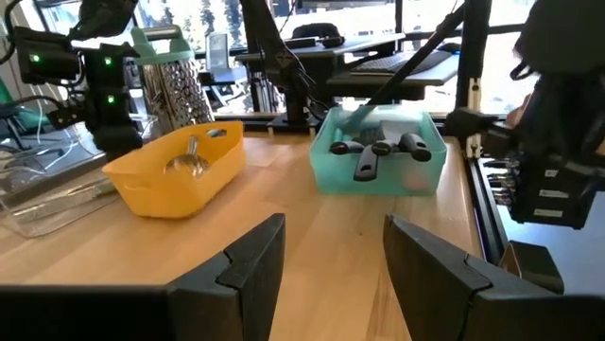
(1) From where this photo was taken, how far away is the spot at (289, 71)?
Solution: Somewhere near 66.9 cm.
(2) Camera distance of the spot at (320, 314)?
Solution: Somewhere near 27.1 cm.
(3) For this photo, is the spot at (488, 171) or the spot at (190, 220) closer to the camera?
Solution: The spot at (190, 220) is closer.
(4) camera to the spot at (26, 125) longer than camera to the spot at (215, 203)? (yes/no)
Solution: Yes.
